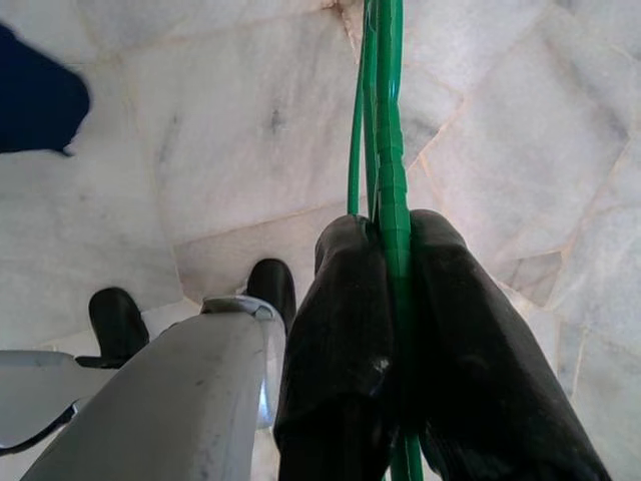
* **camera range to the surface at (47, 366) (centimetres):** 37
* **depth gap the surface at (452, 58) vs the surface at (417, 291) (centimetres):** 63
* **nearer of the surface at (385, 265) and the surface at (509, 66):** surface at (385, 265)
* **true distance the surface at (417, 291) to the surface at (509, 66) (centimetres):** 78
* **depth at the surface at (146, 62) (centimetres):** 65
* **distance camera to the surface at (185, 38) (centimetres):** 65
